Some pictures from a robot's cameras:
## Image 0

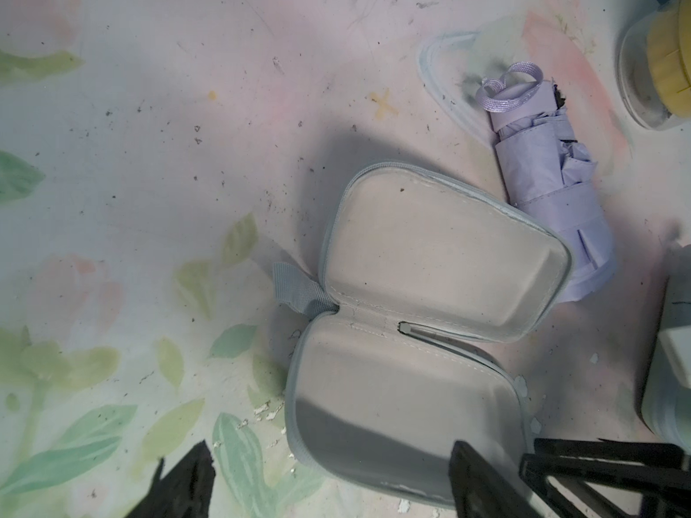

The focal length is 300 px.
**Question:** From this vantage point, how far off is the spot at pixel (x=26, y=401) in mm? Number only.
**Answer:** 124

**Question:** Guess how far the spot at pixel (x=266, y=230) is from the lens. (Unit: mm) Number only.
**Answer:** 174

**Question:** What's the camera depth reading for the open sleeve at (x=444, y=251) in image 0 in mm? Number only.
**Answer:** 199

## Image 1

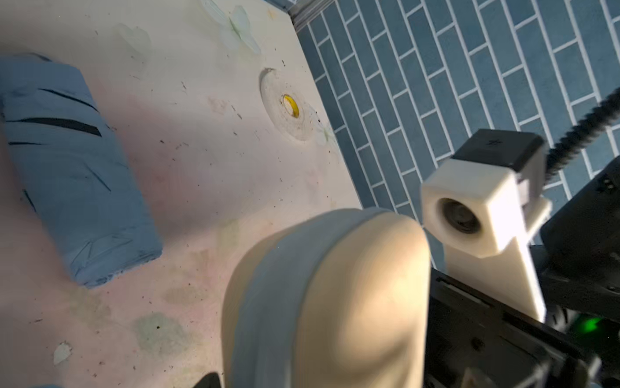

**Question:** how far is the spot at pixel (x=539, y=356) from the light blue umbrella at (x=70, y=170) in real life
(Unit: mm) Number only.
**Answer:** 296

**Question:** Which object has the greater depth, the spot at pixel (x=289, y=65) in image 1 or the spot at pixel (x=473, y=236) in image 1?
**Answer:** spot at pixel (x=289, y=65) in image 1

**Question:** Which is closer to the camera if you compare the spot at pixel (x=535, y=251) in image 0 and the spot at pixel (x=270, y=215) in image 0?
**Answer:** spot at pixel (x=270, y=215) in image 0

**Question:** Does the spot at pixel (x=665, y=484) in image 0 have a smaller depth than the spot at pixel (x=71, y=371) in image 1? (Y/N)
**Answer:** Y.

